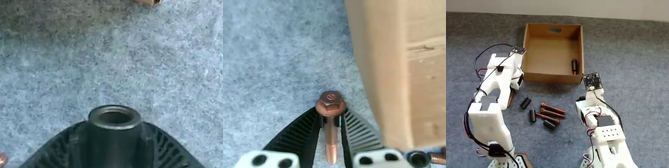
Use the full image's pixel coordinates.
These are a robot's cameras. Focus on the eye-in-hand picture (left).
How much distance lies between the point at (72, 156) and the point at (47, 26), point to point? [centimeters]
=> ~8.6 centimeters
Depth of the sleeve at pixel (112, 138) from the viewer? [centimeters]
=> ~11.1 centimeters
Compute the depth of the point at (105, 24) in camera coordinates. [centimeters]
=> ~17.3 centimeters
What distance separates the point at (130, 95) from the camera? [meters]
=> ~0.165 meters
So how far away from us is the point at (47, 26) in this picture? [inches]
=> ~6.8 inches
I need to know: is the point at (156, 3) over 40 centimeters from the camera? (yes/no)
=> No
